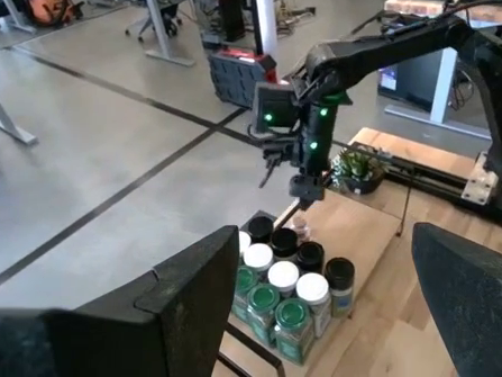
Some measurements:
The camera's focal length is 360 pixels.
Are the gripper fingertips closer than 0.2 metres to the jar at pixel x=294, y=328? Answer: no
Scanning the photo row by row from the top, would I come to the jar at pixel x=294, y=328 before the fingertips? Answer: no
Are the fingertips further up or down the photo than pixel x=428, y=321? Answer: up
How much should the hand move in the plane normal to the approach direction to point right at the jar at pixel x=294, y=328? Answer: left: 0.003 metres, down: 0.290 metres
